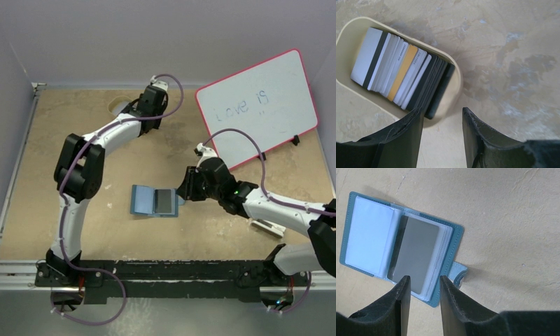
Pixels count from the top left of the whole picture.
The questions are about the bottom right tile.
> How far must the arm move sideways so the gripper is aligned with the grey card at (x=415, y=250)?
1.2 cm left
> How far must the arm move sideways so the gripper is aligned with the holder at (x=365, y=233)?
7.8 cm left
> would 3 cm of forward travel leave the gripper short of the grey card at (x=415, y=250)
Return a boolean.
true
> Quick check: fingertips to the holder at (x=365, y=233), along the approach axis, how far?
~9.7 cm
